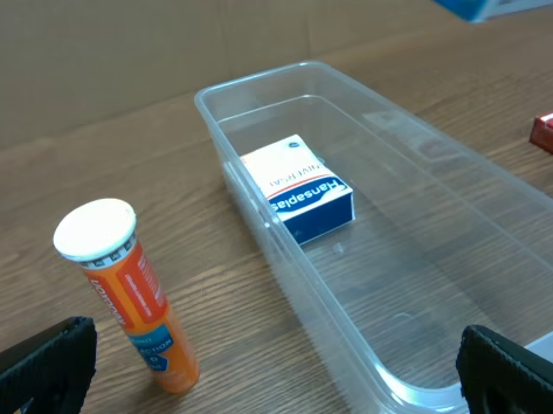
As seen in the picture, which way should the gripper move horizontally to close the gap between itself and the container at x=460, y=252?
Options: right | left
right
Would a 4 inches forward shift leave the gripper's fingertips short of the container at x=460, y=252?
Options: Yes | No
Yes
